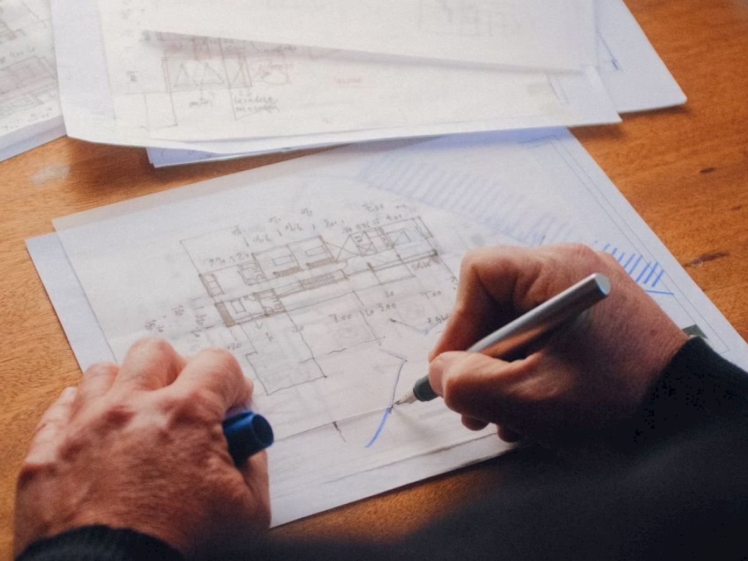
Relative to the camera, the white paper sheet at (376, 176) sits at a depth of 73.5 cm.
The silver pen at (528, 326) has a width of 1.2 cm.
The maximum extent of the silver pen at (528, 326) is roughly 11.8 cm.
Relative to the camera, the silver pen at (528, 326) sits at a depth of 56.7 cm.
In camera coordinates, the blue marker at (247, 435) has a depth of 56.4 cm.
